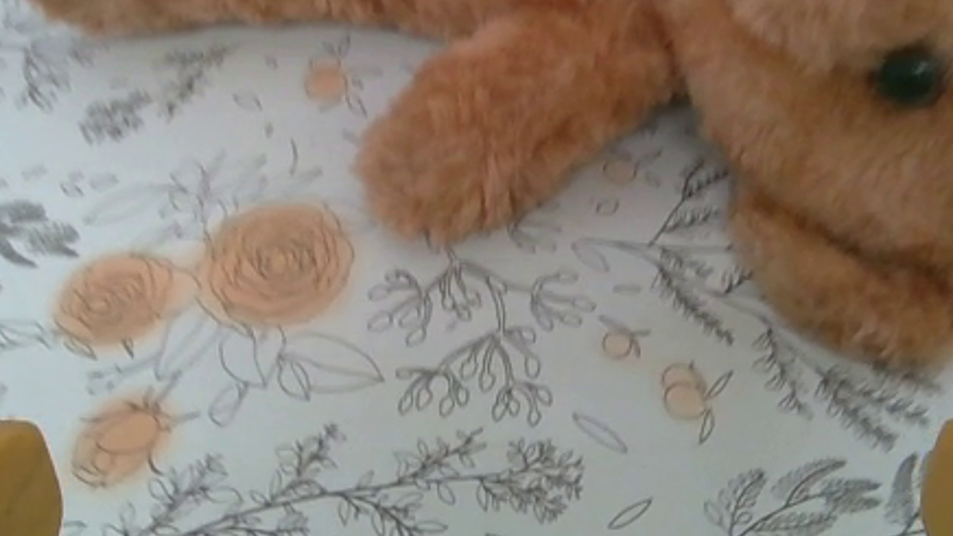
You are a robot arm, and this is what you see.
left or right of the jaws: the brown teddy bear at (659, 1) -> For alignment with the brown teddy bear at (659, 1), the direction of travel is right.
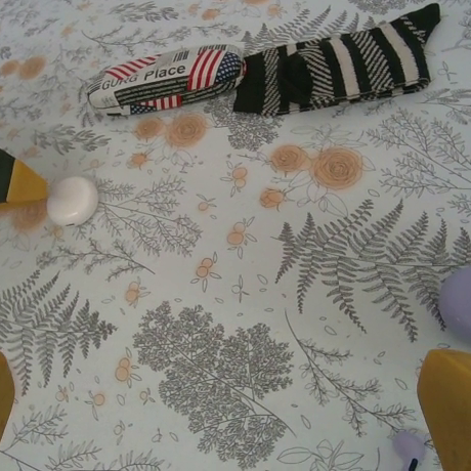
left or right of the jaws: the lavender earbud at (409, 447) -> For alignment with the lavender earbud at (409, 447), the direction of travel is right.
